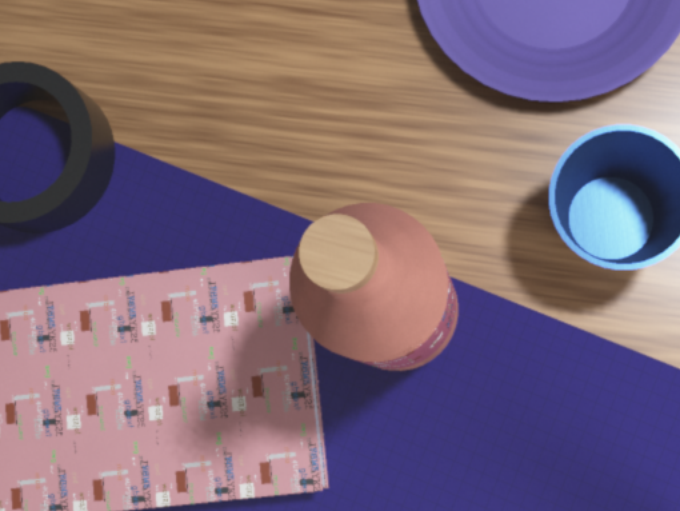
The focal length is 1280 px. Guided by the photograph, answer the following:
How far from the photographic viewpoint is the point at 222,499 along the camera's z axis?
775 millimetres

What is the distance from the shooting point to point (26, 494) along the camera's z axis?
79.1 cm

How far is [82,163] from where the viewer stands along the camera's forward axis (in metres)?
0.789

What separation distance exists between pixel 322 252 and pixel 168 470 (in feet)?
1.049

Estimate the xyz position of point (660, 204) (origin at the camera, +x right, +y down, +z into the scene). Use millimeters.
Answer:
(192, -30, 769)

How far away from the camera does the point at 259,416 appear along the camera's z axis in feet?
2.554

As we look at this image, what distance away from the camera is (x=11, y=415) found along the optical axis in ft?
2.617

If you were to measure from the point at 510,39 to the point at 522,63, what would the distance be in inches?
0.77

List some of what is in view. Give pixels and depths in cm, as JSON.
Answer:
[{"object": "book", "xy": [147, 392], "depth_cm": 78.9}, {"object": "cup", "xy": [623, 196], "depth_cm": 79.1}, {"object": "bottle", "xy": [374, 287], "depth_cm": 54.3}]

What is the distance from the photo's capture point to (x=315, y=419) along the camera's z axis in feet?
2.540

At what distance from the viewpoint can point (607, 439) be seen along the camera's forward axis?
0.778 m

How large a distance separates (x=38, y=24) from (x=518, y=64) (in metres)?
0.320

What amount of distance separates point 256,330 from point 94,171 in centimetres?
14.3

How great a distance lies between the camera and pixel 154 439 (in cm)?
78.5

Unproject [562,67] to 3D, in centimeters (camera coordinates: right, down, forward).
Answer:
(13.8, -11.7, 79.9)
